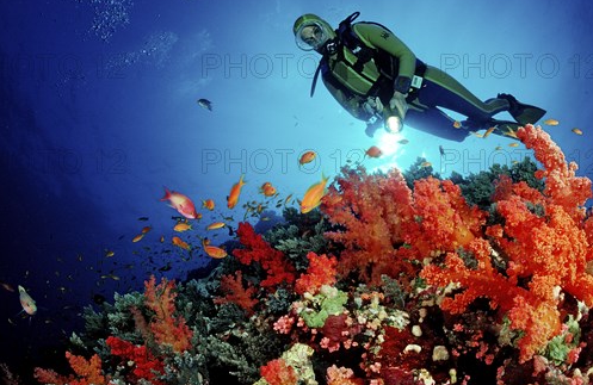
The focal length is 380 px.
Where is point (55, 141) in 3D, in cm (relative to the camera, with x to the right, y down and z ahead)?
(-2625, -565, 4371)

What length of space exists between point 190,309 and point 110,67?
39.6 metres

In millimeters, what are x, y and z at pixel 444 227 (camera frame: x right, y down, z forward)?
(1388, 322, 3521)

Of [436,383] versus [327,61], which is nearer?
[436,383]

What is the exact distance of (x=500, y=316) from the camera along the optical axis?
3.00 m

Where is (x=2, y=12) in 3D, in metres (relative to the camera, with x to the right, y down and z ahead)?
(-22.99, -14.20, 31.53)

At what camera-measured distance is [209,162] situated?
51.3m

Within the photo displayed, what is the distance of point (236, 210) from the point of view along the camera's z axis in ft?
202

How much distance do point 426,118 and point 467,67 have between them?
2583cm

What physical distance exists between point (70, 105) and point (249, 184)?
27.5m

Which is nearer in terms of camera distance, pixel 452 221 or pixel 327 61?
pixel 452 221

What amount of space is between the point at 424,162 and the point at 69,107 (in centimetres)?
4214

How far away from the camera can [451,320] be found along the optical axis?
316cm

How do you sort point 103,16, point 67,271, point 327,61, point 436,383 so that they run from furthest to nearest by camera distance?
point 67,271
point 103,16
point 327,61
point 436,383

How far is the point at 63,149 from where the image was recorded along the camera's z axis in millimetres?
44634

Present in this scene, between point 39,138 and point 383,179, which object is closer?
point 383,179

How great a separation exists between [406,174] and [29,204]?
60461 mm

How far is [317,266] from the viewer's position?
423cm

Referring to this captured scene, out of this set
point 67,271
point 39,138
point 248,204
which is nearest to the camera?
point 248,204

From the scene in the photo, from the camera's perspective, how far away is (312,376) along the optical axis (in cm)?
334

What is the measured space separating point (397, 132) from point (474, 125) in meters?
3.33

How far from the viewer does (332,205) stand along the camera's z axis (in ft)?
16.0

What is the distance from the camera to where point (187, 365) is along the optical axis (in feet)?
14.4
